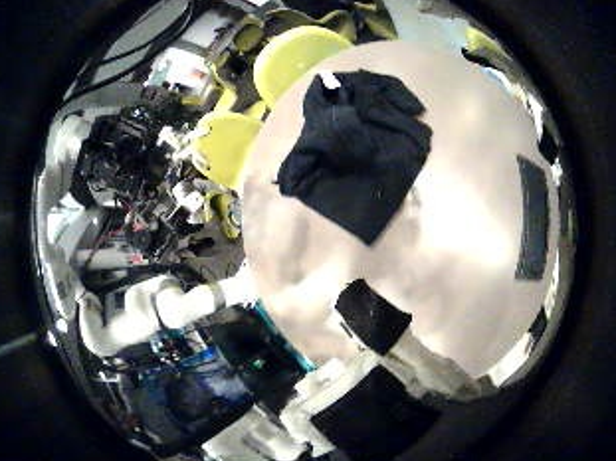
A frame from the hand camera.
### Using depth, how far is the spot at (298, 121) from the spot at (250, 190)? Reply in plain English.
The spot at (298, 121) and the spot at (250, 190) are 0.234 meters apart.

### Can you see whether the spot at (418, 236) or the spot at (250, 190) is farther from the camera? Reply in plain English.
Depth comparison of the spot at (418, 236) and the spot at (250, 190): the farther is the spot at (250, 190).

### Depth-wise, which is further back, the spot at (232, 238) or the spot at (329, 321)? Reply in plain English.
Of the spot at (232, 238) and the spot at (329, 321), the camera is farther from the spot at (232, 238).

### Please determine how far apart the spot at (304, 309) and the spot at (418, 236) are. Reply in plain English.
A straight line from the spot at (304, 309) to the spot at (418, 236) would be 0.286 meters long.

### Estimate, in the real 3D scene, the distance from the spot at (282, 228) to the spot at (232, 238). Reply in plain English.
The direct distance between the spot at (282, 228) and the spot at (232, 238) works out to 1.637 meters.

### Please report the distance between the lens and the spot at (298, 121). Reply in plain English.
The photo places the spot at (298, 121) at a depth of 0.320 meters.

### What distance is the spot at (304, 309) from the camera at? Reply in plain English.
In camera coordinates, the spot at (304, 309) has a depth of 0.331 meters.

